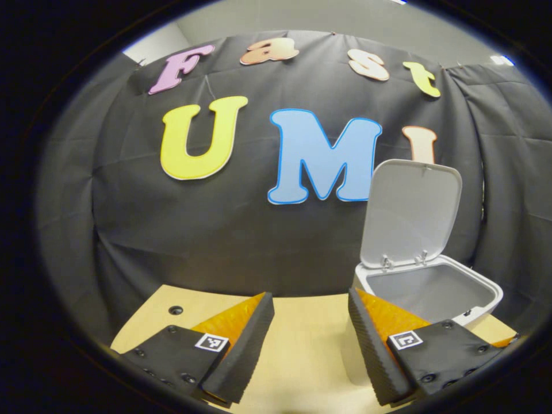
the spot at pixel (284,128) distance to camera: 540 mm
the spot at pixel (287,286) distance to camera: 603 mm
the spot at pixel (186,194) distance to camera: 568 mm
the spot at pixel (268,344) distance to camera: 364 mm
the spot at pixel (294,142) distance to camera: 545 mm
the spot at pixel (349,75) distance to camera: 513 mm
